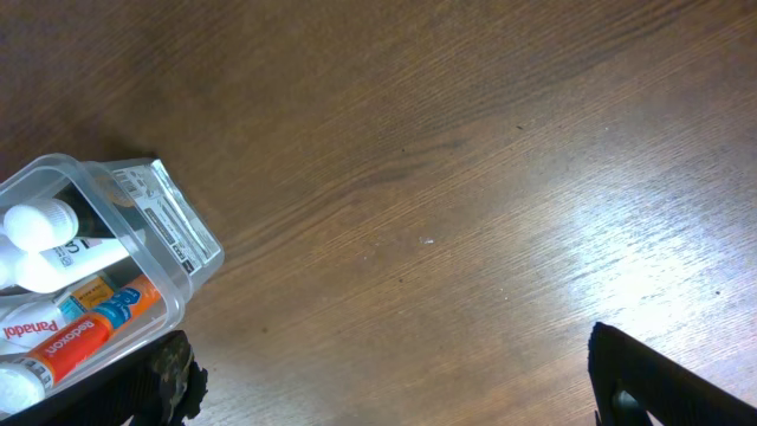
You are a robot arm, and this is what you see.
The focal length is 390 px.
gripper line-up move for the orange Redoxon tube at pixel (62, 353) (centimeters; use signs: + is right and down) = (-21.0, +12.1)
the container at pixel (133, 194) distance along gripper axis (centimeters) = 17.5
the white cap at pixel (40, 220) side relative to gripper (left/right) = left
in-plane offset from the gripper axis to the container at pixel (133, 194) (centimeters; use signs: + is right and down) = (-17.1, +2.9)
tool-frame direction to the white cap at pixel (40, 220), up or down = down
